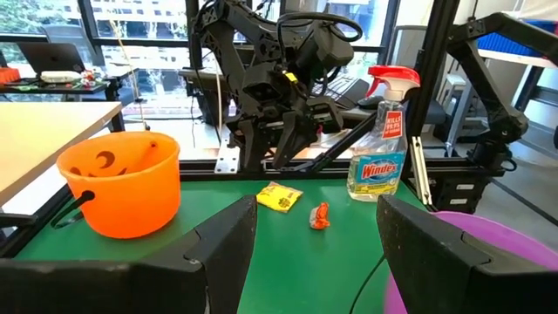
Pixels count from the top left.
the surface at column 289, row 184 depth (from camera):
63.3 cm
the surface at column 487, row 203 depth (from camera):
203.7 cm
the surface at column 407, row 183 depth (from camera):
65.8 cm
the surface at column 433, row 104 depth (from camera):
236.2 cm
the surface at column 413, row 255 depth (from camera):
7.6 cm
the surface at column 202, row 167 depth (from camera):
66.0 cm
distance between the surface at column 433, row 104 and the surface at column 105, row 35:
317.2 cm
